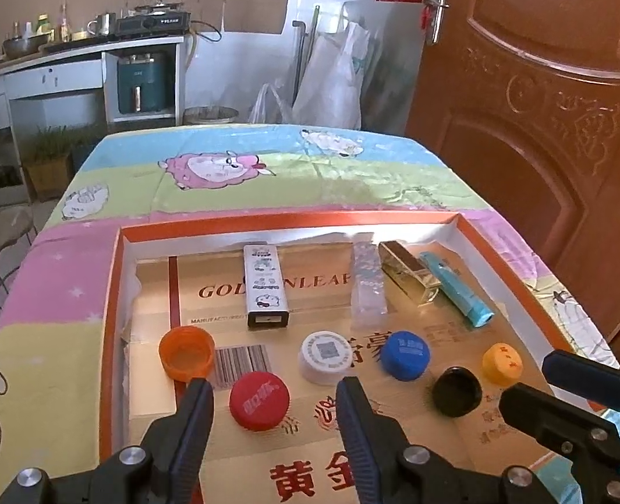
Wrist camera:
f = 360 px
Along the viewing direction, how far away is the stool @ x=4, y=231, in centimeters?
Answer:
82.1 centimeters.
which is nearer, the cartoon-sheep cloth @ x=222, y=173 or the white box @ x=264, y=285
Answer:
The white box.
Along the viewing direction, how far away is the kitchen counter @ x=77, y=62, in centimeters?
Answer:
110.2 centimeters.
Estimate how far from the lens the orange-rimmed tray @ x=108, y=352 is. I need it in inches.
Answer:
6.2 inches.
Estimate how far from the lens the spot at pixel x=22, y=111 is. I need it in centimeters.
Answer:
120.9 centimeters.
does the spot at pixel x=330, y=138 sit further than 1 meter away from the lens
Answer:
No.
